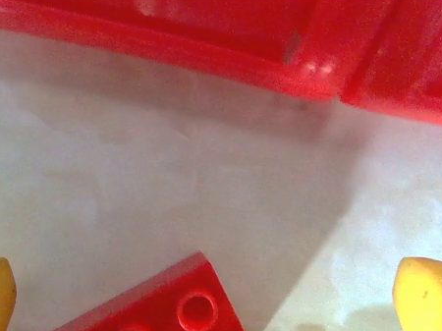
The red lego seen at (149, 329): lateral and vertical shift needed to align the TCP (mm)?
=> 13 millimeters to the left / 7 millimeters down.
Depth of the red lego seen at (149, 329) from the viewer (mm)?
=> 88 millimeters.
